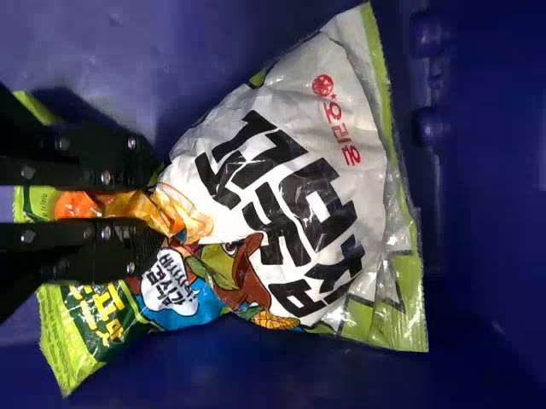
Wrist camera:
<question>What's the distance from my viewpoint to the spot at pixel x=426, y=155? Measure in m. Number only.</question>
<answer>0.193</answer>
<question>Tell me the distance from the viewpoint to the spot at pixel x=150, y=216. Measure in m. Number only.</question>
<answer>0.136</answer>
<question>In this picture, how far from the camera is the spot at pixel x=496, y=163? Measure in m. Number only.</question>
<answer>0.150</answer>
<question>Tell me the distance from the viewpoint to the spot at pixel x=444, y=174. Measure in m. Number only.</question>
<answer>0.188</answer>
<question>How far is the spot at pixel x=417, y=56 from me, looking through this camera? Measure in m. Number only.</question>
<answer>0.180</answer>
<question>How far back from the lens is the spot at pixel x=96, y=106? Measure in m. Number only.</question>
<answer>0.187</answer>
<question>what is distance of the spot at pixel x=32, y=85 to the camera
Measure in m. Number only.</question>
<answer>0.182</answer>
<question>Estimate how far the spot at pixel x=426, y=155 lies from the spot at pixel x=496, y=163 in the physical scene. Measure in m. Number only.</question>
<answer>0.046</answer>
